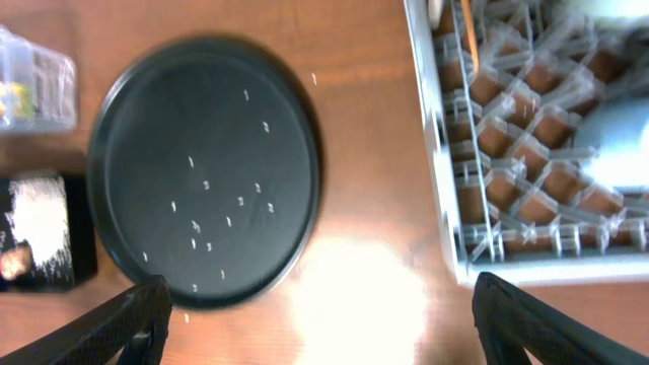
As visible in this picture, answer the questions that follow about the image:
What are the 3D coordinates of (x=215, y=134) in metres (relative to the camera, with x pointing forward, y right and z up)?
(0.441, -0.142, 0.062)

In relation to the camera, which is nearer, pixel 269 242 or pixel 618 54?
pixel 618 54

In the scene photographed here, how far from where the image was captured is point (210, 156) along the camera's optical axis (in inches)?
17.48

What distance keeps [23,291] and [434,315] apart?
621 mm

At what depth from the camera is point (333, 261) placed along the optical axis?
1.324ft

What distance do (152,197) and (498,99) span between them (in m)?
0.460

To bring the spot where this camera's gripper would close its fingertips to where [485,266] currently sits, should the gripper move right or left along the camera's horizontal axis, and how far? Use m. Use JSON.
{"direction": "right", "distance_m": 0.165}

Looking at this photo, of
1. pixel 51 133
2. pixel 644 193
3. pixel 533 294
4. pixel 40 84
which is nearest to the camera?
pixel 644 193

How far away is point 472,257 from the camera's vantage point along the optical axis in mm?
341

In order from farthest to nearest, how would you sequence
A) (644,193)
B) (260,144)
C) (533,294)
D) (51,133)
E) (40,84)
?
(51,133) → (40,84) → (260,144) → (533,294) → (644,193)

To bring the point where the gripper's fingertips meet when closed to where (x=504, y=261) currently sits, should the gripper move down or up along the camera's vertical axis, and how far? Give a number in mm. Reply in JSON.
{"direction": "down", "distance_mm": 47}

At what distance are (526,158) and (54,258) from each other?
695mm

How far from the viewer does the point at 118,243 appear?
0.494 metres

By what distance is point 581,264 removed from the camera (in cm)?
29.9

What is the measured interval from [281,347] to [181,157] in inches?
11.41

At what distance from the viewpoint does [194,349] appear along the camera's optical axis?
1.533 feet

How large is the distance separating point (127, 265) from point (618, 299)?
0.607 meters

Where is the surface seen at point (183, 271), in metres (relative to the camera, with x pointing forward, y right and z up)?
(0.463, -0.196, -0.128)

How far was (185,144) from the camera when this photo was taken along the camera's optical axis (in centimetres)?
45.6

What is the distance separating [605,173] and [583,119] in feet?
0.180

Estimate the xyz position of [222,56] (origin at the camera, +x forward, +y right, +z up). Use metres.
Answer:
(0.433, -0.131, 0.165)

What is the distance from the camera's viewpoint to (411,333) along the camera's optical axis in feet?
1.243

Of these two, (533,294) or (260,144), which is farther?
(260,144)

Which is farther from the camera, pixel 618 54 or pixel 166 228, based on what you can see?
pixel 166 228

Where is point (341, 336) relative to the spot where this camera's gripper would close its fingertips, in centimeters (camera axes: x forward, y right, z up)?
(30.9, 2.5, -15.6)

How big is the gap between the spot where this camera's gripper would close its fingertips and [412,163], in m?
0.301

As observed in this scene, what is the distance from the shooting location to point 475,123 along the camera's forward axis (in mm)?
341
